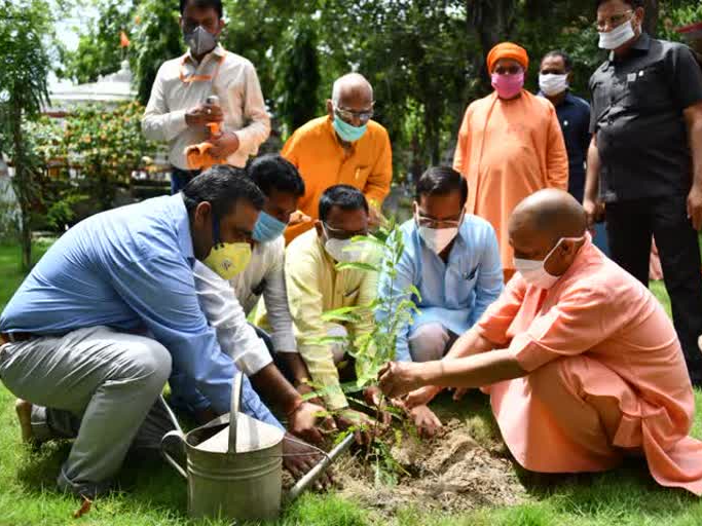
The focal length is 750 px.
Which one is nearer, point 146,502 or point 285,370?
point 146,502

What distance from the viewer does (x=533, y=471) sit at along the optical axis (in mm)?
3231

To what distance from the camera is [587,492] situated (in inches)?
121

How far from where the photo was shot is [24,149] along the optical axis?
882 cm

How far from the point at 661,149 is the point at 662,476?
223cm

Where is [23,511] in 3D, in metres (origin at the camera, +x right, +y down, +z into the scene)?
(-1.25, 0.94, 2.87)

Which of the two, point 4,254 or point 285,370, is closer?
point 285,370

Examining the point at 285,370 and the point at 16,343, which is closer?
the point at 16,343

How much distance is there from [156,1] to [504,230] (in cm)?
1761

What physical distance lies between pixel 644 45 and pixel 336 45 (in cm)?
1488

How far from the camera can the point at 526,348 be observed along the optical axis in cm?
296

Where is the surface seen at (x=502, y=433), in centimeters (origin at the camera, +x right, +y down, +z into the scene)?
(69, 78, 343)

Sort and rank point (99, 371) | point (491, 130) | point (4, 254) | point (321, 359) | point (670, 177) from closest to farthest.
point (99, 371) → point (321, 359) → point (670, 177) → point (491, 130) → point (4, 254)

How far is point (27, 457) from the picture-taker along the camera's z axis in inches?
136

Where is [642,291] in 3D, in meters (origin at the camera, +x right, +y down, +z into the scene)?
(1.21, 0.12, 3.09)

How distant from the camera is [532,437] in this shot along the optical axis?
317 cm

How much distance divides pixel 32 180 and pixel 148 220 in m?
6.58

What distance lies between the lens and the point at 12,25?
854 cm

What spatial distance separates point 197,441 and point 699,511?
1.93 meters

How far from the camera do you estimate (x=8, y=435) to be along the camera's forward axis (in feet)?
12.0

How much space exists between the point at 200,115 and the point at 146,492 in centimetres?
249

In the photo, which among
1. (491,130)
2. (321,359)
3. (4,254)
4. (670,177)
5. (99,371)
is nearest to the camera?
(99,371)

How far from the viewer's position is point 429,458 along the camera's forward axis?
348cm
